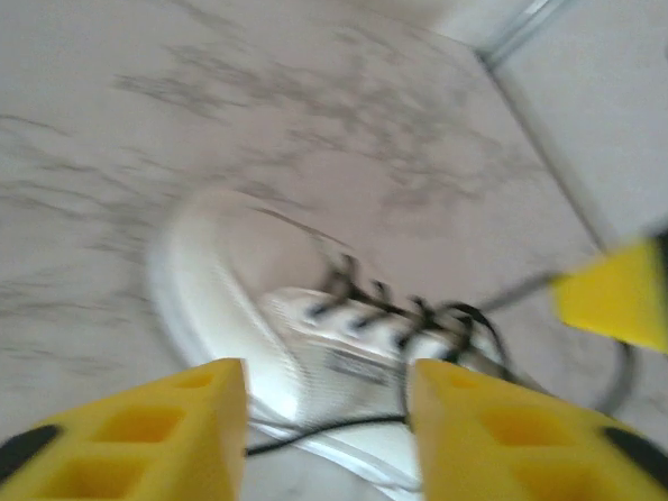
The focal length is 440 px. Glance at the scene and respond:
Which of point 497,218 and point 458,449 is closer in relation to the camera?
point 458,449

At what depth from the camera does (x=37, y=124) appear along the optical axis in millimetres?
210

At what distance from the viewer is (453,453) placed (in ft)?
0.22

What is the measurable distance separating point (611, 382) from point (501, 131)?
0.32 m

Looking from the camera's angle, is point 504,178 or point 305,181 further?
point 504,178

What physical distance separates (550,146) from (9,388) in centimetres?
70.2

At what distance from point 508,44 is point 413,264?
51.0cm

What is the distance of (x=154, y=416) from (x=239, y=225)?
5.21 inches

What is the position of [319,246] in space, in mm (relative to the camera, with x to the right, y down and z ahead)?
(-7, -2, 219)

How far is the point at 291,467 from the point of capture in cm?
20.6

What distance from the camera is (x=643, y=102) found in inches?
22.42

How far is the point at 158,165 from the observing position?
0.24 m

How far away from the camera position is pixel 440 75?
54.1cm

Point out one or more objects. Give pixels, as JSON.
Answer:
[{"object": "lace strand", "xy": [326, 429]}]

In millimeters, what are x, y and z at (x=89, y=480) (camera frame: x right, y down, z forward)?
(-34, 32, 60)

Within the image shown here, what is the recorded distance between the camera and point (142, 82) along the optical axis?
0.855 feet

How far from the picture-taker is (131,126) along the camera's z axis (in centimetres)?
24.2

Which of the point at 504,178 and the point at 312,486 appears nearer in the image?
the point at 312,486
